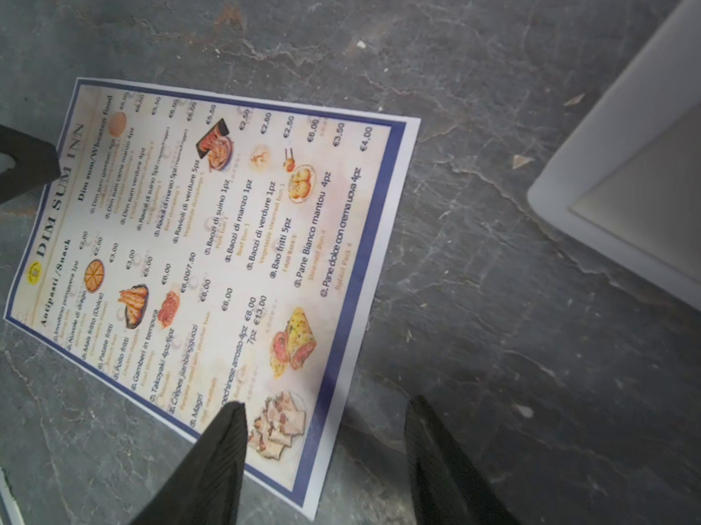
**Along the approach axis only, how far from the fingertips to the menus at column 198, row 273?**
About 64 mm, forward only.

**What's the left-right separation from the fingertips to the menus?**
59 mm left to line up with the menus.

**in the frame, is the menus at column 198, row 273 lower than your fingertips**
No.

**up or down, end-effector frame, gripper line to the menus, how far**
Target offset 11 mm up.

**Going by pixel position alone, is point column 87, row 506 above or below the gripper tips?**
Point column 87, row 506 appears below the gripper tips in the image.

